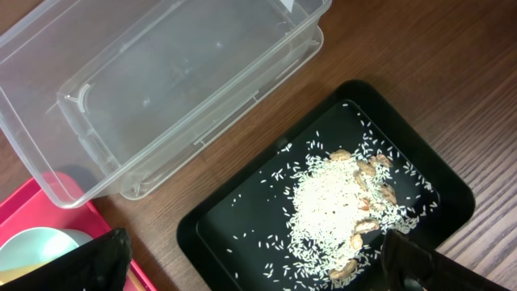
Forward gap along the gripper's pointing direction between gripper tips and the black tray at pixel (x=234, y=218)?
around 177 mm
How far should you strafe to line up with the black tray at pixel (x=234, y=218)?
left 27 mm
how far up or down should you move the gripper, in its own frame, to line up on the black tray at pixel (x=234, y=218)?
down 140 mm
